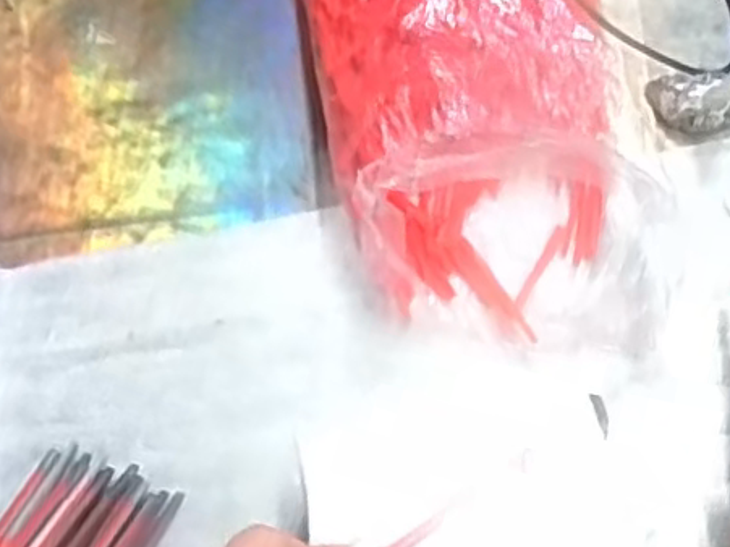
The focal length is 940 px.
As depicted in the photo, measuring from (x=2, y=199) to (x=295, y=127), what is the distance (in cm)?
15.5

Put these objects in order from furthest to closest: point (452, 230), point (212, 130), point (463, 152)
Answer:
point (212, 130) → point (452, 230) → point (463, 152)

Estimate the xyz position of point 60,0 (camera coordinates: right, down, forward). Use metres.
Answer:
(-0.177, -0.159, 0.586)

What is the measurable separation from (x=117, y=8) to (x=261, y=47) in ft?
0.30

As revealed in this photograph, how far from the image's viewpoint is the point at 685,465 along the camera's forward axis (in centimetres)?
40.6

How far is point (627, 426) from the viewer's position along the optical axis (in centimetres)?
41.9

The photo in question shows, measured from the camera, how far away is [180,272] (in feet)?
1.56

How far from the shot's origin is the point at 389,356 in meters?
0.44

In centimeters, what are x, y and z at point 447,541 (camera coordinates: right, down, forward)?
(3.3, 10.7, 37.1)

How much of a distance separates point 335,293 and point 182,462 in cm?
10.6

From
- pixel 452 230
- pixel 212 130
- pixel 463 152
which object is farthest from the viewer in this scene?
pixel 212 130

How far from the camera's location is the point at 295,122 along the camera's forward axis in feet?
1.73

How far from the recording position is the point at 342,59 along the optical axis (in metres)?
0.50

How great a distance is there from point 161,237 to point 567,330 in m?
0.21

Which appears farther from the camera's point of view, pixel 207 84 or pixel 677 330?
pixel 207 84

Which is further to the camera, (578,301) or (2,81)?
(2,81)

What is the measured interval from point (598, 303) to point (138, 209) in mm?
238

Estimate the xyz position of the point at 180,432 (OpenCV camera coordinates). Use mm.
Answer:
(-82, 72, 431)

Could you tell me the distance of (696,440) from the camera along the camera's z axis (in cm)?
41.3

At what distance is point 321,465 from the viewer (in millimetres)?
411

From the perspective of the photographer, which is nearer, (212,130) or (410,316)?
(410,316)

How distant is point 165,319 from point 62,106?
158 millimetres

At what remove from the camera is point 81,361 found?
1.492 feet
